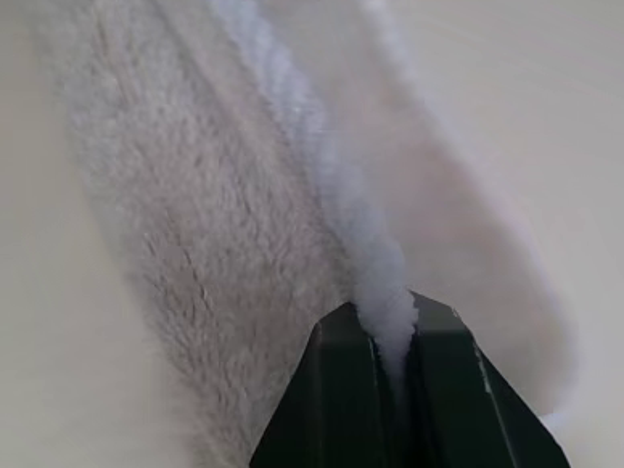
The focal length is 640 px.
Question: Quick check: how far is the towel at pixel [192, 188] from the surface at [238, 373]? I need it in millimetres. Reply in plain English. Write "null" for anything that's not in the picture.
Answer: I'd say 32 mm.

